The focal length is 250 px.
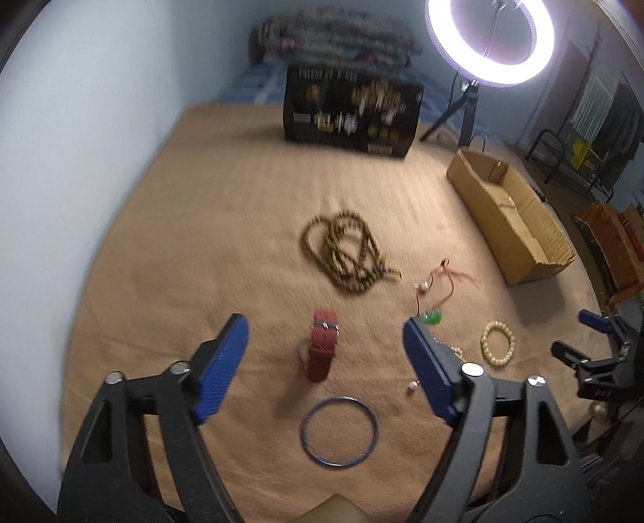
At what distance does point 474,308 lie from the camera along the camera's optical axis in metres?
0.26

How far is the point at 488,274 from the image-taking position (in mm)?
291

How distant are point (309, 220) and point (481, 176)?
38.3cm

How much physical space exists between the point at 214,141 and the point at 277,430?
1.508 ft

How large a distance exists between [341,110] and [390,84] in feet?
0.32

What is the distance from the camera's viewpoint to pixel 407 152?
0.42m

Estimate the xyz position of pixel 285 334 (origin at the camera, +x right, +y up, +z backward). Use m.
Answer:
(-0.036, -0.076, -0.225)

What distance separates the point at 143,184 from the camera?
1.034ft

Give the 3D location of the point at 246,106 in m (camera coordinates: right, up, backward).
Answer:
(-0.184, 0.352, -0.496)

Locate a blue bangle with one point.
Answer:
[339, 431]

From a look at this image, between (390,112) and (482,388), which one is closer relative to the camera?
(482,388)

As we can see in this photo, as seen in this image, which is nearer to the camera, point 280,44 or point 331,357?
point 331,357

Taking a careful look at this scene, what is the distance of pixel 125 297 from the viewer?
8.48 inches

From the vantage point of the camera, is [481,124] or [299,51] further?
[299,51]

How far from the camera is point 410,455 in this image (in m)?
0.17

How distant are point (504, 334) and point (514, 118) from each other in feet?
7.21

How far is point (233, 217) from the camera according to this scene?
11.72 inches

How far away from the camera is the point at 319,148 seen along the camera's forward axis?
411 millimetres

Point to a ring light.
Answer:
(489, 40)

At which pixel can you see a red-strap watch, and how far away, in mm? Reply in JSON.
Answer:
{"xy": [322, 346], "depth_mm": 175}
